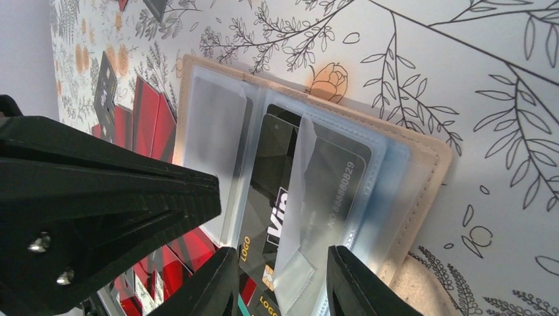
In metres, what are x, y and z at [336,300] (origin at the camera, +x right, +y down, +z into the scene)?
(0.018, 0.044, 0.089)

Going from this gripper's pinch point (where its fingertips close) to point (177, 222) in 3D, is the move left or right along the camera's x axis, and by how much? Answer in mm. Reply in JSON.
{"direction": "left", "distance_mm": 46}

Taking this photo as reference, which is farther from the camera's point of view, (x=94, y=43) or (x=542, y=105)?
(x=94, y=43)

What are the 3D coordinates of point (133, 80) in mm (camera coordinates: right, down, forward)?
(-138, -75, 263)

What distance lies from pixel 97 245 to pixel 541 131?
162 mm

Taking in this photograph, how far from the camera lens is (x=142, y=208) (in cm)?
10.7

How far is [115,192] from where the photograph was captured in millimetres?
99

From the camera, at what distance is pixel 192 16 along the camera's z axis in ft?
0.590

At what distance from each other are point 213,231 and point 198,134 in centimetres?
5.9

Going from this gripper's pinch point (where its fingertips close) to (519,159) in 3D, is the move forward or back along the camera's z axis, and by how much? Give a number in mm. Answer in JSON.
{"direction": "back", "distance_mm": 20}

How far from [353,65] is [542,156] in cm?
6.3

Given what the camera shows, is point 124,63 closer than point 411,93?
No

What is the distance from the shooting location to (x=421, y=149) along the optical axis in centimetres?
9.2

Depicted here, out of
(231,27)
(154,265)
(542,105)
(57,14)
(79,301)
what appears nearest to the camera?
(542,105)

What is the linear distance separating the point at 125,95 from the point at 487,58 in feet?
0.976

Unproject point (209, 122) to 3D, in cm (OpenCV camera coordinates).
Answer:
(-4.0, -2.1, 16.0)

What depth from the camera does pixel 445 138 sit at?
0.286 ft

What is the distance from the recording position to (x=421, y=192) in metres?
0.091

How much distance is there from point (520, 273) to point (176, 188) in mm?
115

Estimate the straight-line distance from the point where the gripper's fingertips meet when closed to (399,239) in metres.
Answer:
0.039

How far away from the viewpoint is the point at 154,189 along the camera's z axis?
0.352 ft

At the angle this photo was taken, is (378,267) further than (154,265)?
No

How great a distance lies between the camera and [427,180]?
90mm

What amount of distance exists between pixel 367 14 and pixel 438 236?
80 mm

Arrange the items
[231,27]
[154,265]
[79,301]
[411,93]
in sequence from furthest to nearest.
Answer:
[154,265] > [231,27] > [79,301] > [411,93]

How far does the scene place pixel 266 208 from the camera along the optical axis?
13.2 centimetres

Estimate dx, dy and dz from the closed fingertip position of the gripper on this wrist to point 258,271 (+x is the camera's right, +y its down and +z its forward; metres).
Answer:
(-0.013, 0.022, 0.047)
